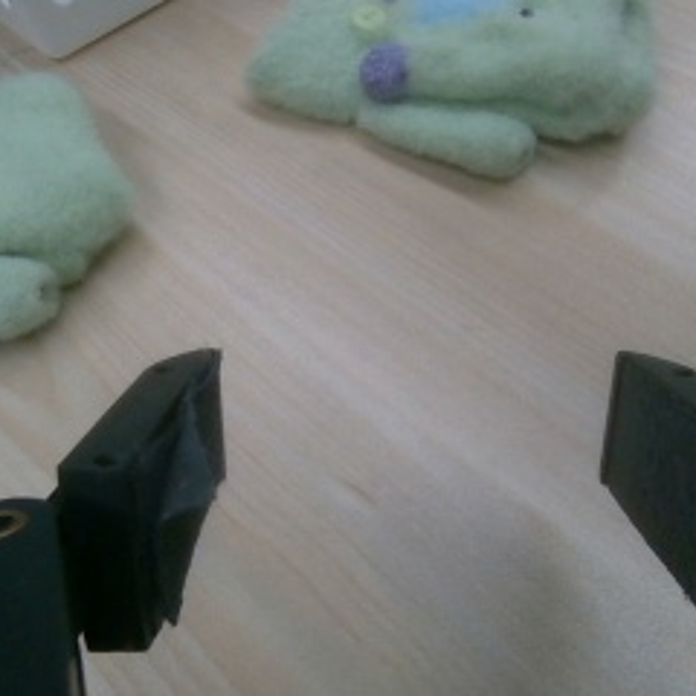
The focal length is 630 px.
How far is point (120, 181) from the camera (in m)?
0.171
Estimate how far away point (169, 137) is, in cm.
19.8
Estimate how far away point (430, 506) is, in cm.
13.4
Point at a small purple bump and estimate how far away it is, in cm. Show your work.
Pixel: (384, 65)
Edges: (384, 44), (384, 100)
Apparent size = 100 - 44 = 56 px
True size ≈ 1.6 cm
Depth = focal length · true size / apparent size = 630 · 1.6 / 56 = 18.0 cm
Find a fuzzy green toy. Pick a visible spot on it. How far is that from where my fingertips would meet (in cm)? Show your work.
Where the fingertips would meet: at (405, 384), depth ≈ 11.2 cm
Fuzzy green toy: at (456, 76), depth ≈ 17.6 cm
Forward = object depth - fingertip depth = 17.6 - 11.2 = 6.4 cm
Right of the fingertips ≈ 1.9 cm
Down from the fingertips ≈ -8.2 cm
Distance = √(forward² + right² + down²) = √(6.4² + 1.9² + (-8.2)²) = 10.6 cm
